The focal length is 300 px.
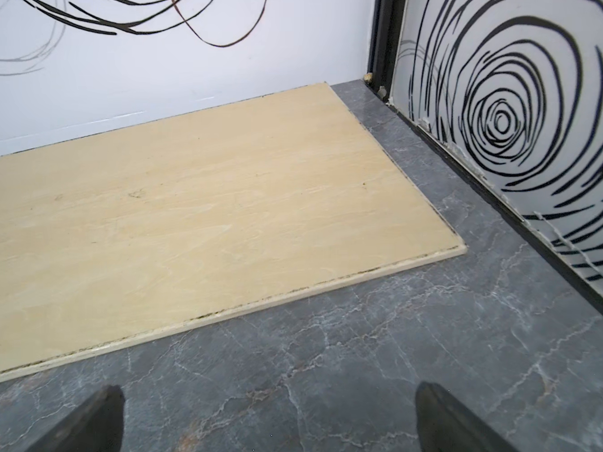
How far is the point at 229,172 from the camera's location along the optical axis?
11.95 inches

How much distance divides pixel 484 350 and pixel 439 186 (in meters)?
0.140

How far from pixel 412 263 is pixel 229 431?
0.156 metres

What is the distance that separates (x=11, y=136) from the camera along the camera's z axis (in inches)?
15.30

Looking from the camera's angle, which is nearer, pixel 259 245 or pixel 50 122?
pixel 259 245

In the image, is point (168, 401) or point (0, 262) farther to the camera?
point (0, 262)

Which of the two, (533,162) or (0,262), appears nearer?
(0,262)

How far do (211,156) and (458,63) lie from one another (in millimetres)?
288

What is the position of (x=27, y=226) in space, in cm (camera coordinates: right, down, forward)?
(-26.5, 0.1, 26.4)

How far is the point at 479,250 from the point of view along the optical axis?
0.235 metres

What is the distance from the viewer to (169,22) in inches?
14.45

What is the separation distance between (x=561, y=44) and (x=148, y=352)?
36.9 centimetres

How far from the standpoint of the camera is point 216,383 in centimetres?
17.7

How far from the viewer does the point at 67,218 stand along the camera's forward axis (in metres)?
0.268

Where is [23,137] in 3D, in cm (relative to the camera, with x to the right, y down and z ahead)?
(-40.1, -11.9, 39.3)

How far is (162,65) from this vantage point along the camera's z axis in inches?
15.42

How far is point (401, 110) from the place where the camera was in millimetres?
475
